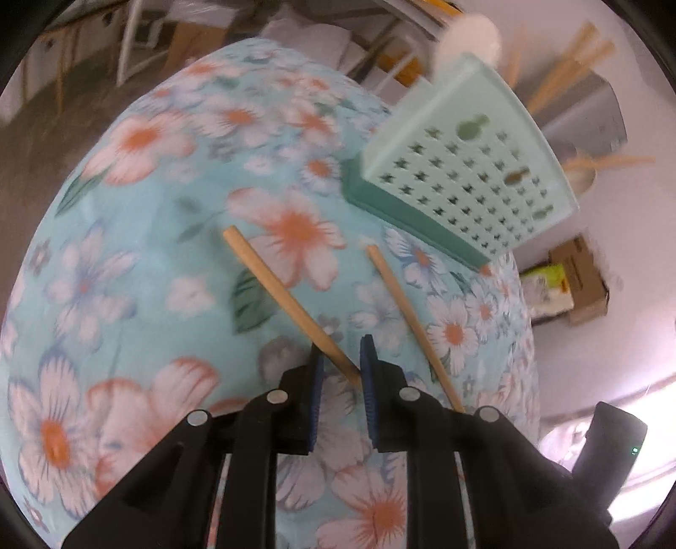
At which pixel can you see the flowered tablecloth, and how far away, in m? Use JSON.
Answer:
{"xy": [126, 253], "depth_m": 0.079}

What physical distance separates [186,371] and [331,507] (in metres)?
0.085

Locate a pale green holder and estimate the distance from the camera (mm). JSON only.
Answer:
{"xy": [465, 178], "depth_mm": 163}

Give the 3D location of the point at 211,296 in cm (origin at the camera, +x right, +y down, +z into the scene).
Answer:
(-5.1, 0.5, 9.6)

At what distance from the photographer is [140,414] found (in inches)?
2.54

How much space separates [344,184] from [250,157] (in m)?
0.076

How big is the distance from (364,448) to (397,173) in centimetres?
17.1

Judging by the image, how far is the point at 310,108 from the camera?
0.656 feet

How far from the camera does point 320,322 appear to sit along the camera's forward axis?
0.414ft

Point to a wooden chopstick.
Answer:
(288, 295)

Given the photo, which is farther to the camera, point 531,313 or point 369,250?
point 531,313

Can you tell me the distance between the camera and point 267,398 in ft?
0.253

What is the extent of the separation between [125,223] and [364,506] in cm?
16.9

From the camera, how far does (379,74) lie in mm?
1162

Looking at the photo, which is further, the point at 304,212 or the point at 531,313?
the point at 531,313

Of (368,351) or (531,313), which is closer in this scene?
(368,351)

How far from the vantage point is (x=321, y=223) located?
151mm

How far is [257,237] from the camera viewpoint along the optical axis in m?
0.120

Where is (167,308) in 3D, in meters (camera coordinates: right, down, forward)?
(-0.065, 0.009, 0.084)

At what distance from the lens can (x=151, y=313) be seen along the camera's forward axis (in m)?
0.080
